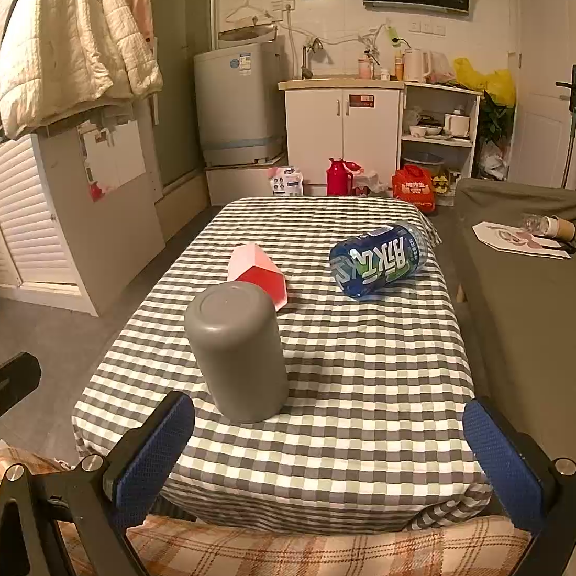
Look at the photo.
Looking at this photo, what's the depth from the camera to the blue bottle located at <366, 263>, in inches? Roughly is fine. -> That's 14 inches.
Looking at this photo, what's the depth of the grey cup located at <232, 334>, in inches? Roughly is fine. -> That's 8 inches.
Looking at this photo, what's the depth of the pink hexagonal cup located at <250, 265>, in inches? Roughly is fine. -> That's 13 inches.
